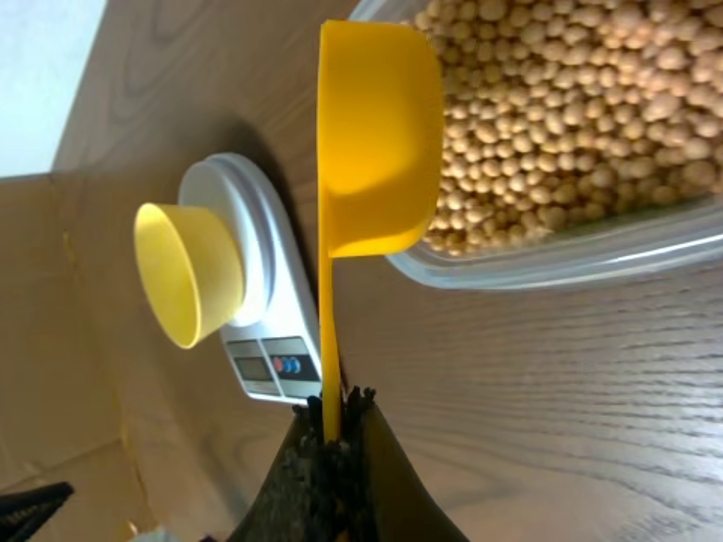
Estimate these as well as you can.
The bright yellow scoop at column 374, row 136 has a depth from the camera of 4.4 in.
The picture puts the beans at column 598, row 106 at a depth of 6.2 in.
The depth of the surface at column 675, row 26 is 5.4 in.
